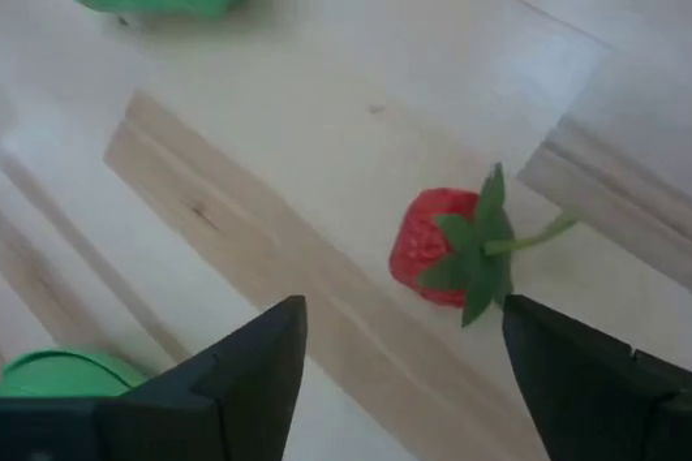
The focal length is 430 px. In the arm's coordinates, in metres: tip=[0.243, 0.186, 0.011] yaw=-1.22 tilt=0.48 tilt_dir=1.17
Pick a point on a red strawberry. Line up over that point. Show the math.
Red strawberry: pixel (421, 245)
Going straight down, the gripper lands at: (415, 304)
Offset right in the image ≈ 0.003 m
Offset up in the image ≈ 0.016 m
Image right, in the arm's axes = (cos(yaw), sin(yaw)) = (cos(-1.22), sin(-1.22)) = (0.344, -0.939)
Image up, in the arm's axes = (-sin(yaw), cos(yaw)) = (0.939, 0.344)
Move = offset right × image right + offset up × image up = 0.003 × (0.344, -0.939) + 0.016 × (0.939, 0.344) = (0.016, 0.003) m
New position = tip + move = (0.243, 0.186) + (0.016, 0.003) = (0.259, 0.189) m
Length of the move = √(0.016² + 0.003²) = 0.016 m
Lined up before moving (within 0.02 m)? 0.016 < 0.02, so yes
